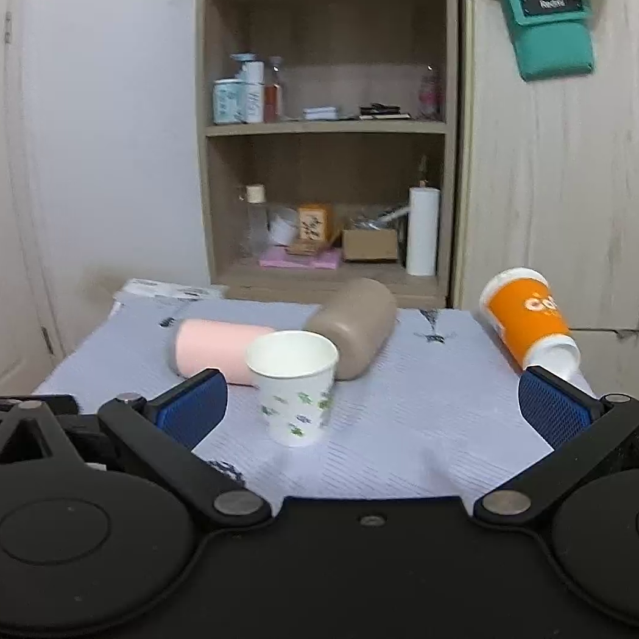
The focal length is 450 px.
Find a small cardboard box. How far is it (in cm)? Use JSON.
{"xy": [370, 243], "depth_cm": 97.5}
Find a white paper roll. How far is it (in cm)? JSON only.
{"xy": [423, 231], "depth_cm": 90.3}
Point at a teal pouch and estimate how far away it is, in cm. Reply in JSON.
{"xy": [549, 30], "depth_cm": 60.3}
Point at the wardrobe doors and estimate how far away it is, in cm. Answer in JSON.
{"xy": [620, 188], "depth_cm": 70.9}
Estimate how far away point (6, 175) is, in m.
1.08
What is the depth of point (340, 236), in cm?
106.6
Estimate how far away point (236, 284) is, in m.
0.91
